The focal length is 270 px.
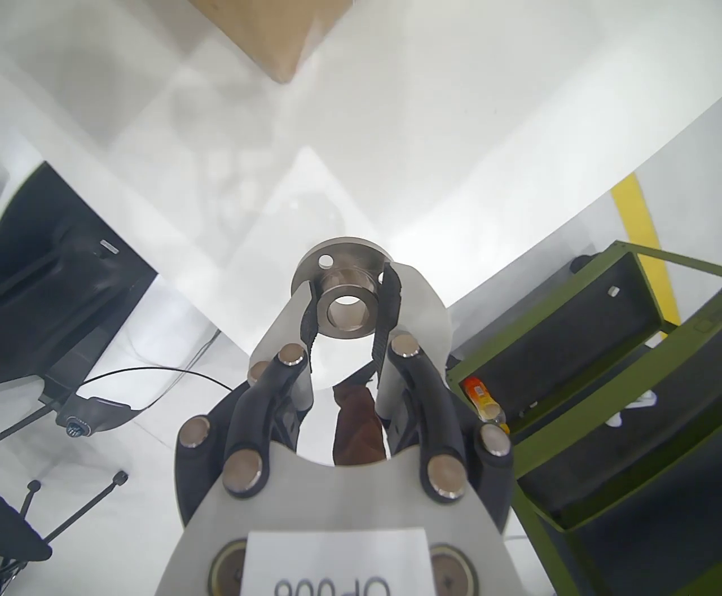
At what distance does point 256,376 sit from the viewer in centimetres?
8.2

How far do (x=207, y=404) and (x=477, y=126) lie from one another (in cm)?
124.1

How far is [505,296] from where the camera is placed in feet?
3.107

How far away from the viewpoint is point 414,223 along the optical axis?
22.8cm

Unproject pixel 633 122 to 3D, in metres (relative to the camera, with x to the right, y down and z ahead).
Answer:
(0.236, -0.140, 0.203)

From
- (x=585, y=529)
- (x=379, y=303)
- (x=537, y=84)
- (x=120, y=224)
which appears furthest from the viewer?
(x=585, y=529)

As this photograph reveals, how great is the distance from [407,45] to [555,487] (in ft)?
3.264

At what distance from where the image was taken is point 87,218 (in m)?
0.576

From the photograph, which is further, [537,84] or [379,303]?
[537,84]

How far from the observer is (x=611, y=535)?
0.622 metres

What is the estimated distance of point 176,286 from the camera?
0.799 feet

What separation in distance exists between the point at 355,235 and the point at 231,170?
0.365 ft

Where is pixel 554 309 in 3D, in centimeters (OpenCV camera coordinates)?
(64.5, 6.8, 84.2)

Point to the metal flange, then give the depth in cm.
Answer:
[344, 309], 13.9 cm

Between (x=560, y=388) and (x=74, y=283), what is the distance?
1.462m

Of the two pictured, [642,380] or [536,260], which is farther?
[536,260]

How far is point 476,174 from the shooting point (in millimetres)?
216

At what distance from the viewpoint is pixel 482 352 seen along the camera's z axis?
0.920 metres
